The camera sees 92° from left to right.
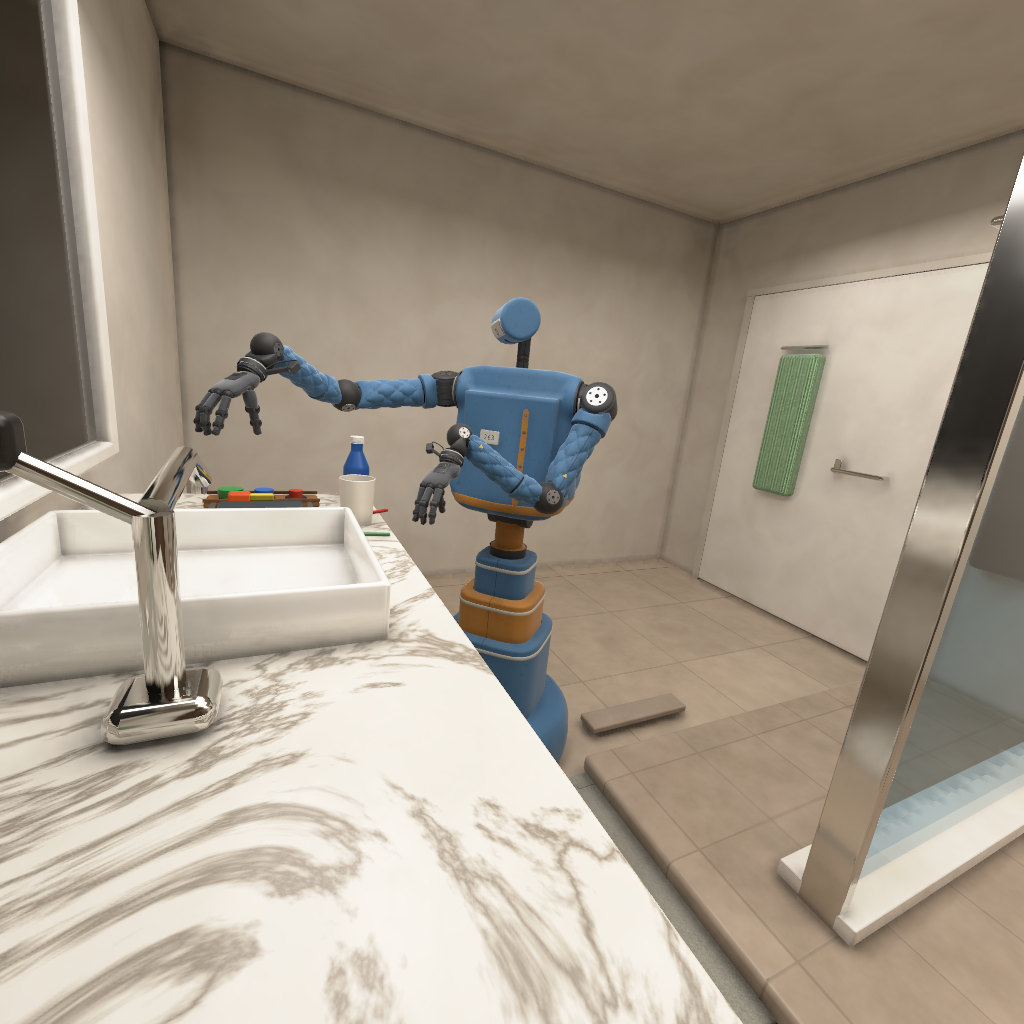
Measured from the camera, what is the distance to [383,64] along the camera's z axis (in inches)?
84.79

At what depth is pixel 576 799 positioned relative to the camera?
481 mm

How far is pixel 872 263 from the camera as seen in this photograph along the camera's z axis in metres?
2.697

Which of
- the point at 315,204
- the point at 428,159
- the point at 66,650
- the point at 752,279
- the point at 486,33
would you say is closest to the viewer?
the point at 66,650

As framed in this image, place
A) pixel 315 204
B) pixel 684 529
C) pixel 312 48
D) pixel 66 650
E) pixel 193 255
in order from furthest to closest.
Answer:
pixel 684 529 → pixel 315 204 → pixel 193 255 → pixel 312 48 → pixel 66 650

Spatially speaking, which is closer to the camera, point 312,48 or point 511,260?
point 312,48

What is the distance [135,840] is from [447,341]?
291.8cm

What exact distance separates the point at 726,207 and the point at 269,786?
401.1 cm

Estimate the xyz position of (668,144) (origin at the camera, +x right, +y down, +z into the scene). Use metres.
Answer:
(0.819, -1.924, 2.574)

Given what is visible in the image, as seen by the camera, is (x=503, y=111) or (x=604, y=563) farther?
(x=604, y=563)

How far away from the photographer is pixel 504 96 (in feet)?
7.541

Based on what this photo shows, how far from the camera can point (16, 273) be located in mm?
820

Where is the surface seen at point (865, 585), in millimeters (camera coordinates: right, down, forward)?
(1951, 406, 2714)

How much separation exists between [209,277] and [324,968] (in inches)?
114.57

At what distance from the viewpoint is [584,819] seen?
0.459m

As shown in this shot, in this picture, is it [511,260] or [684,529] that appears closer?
[511,260]

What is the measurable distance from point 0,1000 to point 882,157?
3.733m

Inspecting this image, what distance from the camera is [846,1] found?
159.2 cm

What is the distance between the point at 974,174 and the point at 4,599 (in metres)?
3.718

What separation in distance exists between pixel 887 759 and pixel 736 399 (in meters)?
2.816

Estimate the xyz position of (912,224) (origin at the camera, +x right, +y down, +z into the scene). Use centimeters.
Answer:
(205.8, -147.7, 252.6)

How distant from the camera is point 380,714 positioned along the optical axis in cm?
57.3

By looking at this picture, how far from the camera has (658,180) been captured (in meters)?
3.000
